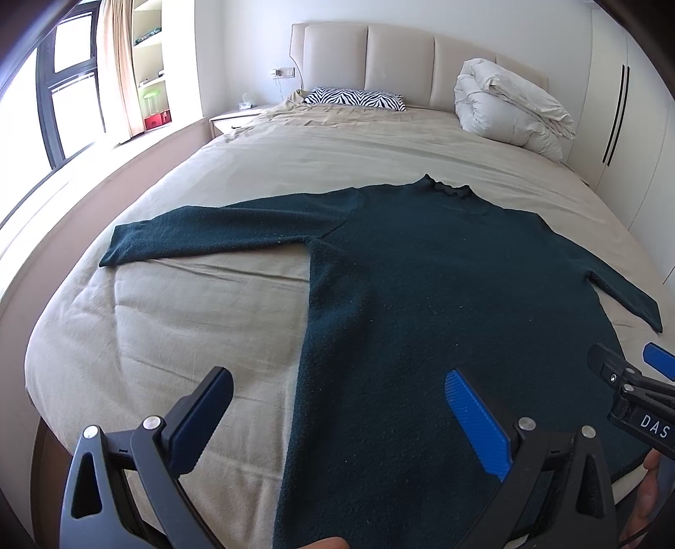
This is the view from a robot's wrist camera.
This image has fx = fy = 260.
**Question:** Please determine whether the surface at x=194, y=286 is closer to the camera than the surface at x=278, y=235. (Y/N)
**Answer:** Y

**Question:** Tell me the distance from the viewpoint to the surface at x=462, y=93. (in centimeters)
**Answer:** I'd estimate 110.5 cm.

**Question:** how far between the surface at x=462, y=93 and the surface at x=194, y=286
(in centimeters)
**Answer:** Roughly 174.6 cm in a straight line.

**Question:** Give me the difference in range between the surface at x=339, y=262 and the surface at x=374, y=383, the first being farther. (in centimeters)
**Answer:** Around 9.5 cm, I think.

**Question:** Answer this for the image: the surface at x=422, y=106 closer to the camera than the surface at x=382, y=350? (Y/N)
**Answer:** N

